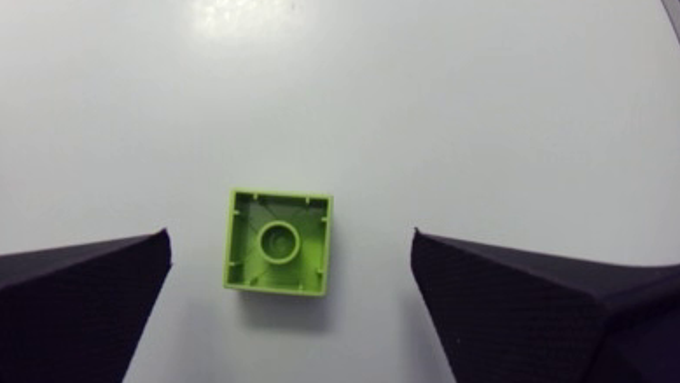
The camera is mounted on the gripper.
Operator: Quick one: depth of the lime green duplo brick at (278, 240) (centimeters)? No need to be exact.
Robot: approx. 13cm
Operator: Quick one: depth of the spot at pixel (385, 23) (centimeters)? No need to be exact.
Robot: approx. 16cm
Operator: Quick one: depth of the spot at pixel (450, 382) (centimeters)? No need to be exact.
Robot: approx. 14cm
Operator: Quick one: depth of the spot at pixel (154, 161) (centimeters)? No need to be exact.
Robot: approx. 14cm
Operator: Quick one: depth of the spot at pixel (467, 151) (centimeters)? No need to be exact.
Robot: approx. 15cm
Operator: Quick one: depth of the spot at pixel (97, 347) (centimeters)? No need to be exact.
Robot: approx. 7cm
